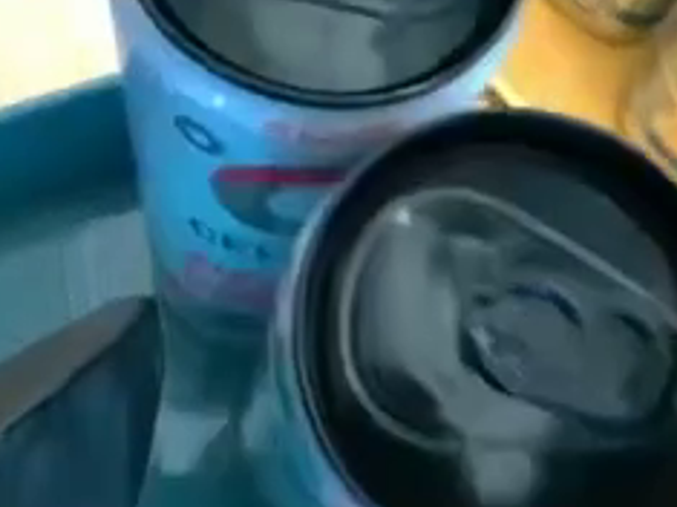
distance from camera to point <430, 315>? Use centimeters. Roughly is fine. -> It's roughly 11 centimeters from the lens.
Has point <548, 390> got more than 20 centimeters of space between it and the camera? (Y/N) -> N.
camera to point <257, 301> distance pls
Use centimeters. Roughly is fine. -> About 19 centimeters.
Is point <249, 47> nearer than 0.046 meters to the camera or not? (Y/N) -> N.
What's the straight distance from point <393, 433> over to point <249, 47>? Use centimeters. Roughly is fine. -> About 5 centimeters apart.
